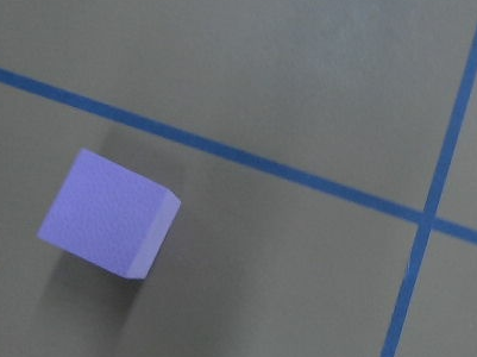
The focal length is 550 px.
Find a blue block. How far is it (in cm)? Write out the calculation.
Location: (111, 215)
Edge pixels: (59, 191), (162, 241)
Span in the image = √((162 − 59)² + (241 − 191)²) = 114 px
True span ≈ 7.3 cm
Depth = focal length × true span / span in the image = 550 × 7.3 / 114 = 35.2 cm
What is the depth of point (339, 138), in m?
0.408
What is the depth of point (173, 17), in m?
0.408
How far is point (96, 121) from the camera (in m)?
0.399
